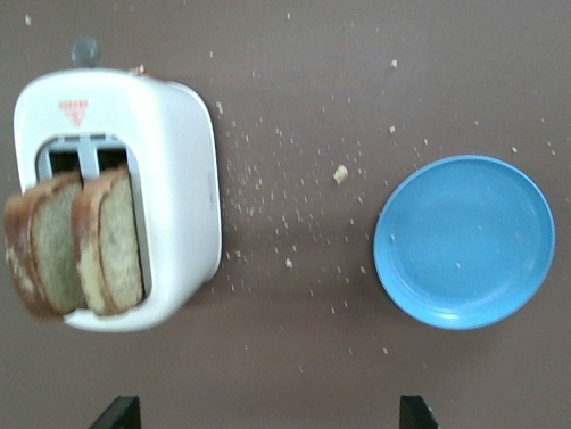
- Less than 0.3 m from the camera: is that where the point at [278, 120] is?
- Nope
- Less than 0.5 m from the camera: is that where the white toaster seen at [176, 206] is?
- Yep
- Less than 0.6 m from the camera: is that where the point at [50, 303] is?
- Yep
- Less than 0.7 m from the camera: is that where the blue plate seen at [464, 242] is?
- Yep
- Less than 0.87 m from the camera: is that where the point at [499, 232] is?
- Yep
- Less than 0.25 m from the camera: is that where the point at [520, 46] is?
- Nope
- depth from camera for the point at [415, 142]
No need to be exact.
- 0.49 m
